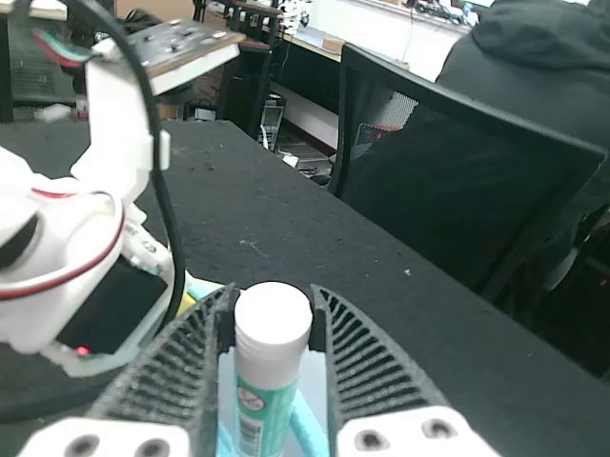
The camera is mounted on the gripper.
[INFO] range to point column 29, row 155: 452 millimeters
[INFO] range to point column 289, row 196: 524 millimeters
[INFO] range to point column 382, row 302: 408 millimeters
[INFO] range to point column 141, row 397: 82 millimeters
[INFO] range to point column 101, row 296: 112 millimeters
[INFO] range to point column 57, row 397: 258 millimeters
